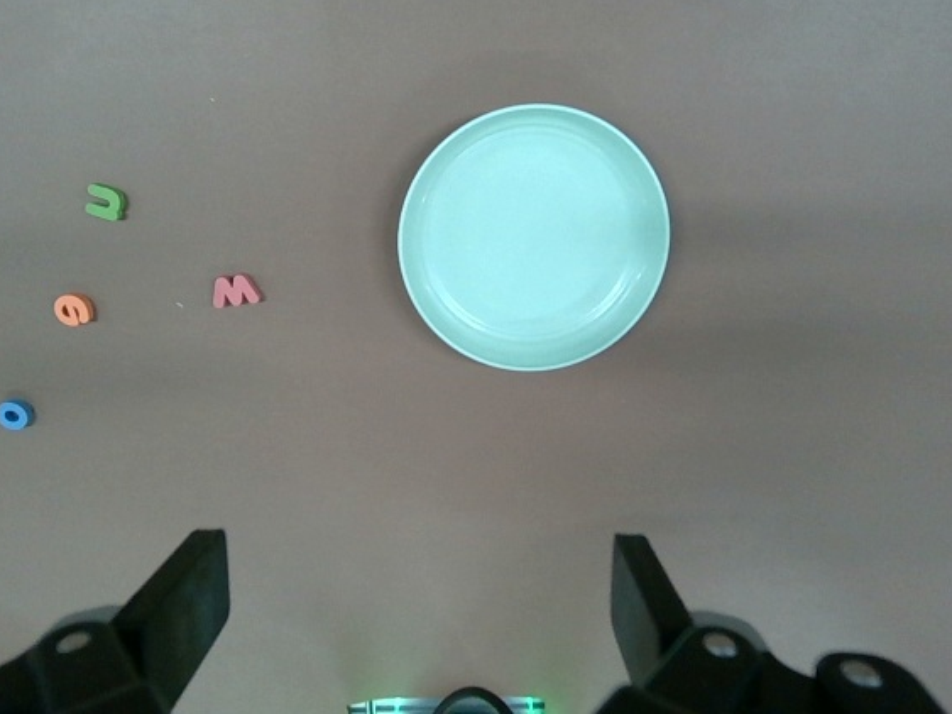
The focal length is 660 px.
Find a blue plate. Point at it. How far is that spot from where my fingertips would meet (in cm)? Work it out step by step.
Where the fingertips would meet: at (426, 549), depth ≈ 16.4 cm
Blue plate: at (535, 232), depth ≈ 49.5 cm
Ahead = object depth − fingertip depth = 49.5 − 16.4 = 33.1 cm
Right of the fingertips ≈ 6.1 cm
Down from the fingertips ≈ -11.9 cm
Total distance = √(ahead² + right² + down²) = √(33.1² + 6.1² + (-11.9)²) = 35.7 cm
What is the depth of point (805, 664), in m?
0.64
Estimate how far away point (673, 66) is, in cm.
46.3
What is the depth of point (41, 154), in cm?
47.5
